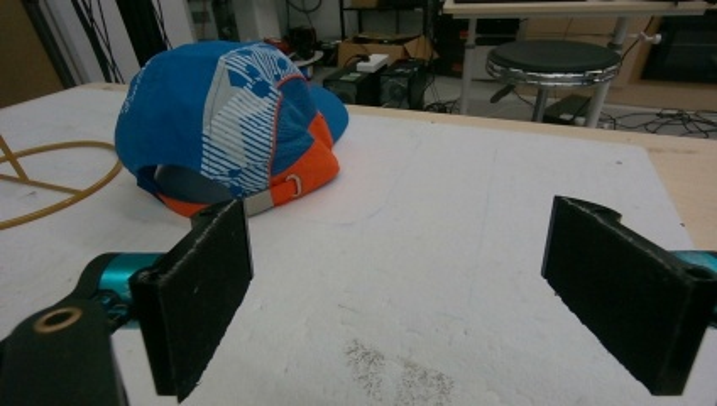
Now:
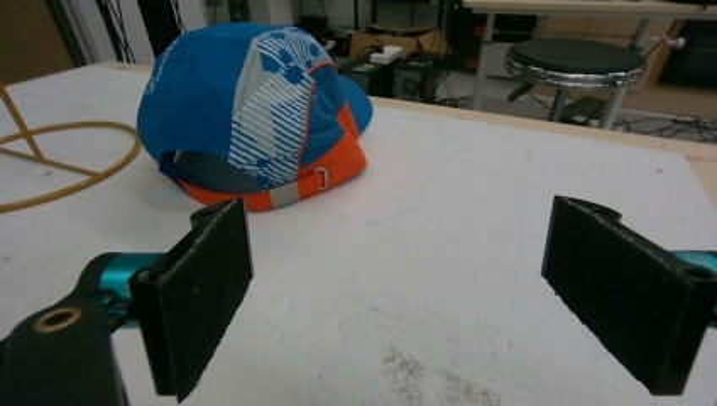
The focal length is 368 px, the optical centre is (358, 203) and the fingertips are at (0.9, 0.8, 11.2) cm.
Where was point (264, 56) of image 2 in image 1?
[232, 72]
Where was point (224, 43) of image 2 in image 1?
[193, 62]
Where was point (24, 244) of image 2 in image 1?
[8, 261]
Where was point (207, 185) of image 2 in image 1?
[184, 197]
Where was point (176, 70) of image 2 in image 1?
[149, 89]
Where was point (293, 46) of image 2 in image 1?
[260, 62]
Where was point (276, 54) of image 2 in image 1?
[243, 70]
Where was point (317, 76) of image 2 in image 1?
[285, 89]
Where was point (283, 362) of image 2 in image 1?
[252, 359]
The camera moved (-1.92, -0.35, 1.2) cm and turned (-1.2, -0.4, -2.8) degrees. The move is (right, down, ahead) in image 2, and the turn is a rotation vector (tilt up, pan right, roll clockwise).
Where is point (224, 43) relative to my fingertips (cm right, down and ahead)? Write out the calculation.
Same point in image 1: (193, 62)
Lens distortion: small
Corrected for the turn = (193, 62) rotated by (1.2, 0.4, 2.8) degrees = (202, 46)
Disparity in x = 202 - 224 = -22 px
Pixels from centre = 202 - 358 = -156 px
Depth = (focal length * move right - pixels from centre * move ahead) / disparity = (368 * (-1.92) - (-156) * 1.2) / (-22) = (-706.56 - (-187.2)) / (-22) = -519.36 / (-22) = 23.6 cm
Right of the camera ≈ -8.7 cm
Down from the camera ≈ -10.4 cm
From the fingertips = (right, down, depth) - fingertips = (-8.7, -10.4, 23.6) - (0.9, 0.8, 11.2) = (-9.6, -11.2, 12.4) cm
Would the fingertips close on that exact spot? no
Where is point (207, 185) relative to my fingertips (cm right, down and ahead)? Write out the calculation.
Same point in image 1: (184, 197)
Lens distortion: small
Corrected for the turn = (184, 197) rotated by (1.2, 0.4, 2.8) degrees = (188, 181)
Disparity in x = 188 - 207 = -19 px
Pixels from centre = 188 - 358 = -170 px
Depth = (focal length * move right - pixels from centre * move ahead) / disparity = (368 * (-1.92) - (-170) * 1.2) / (-19) = (-706.56 - (-204)) / (-19) = -502.56 / (-19) = 26.5 cm
Right of the camera = (x - centre x) * depth / focal length = (207 - 358) * 26.5 / 368 = -10.9 cm
Down from the camera = (y - centre y) * depth / focal length = (185 - 203) * 26.5 / 368 = -1.3 cm
From the fingertips = (right, down, depth) - fingertips = (-10.9, -1.3, 26.5) - (0.9, 0.8, 11.2) = (-11.8, -2.1, 15.3) cm
Would the fingertips close on that exact spot? no
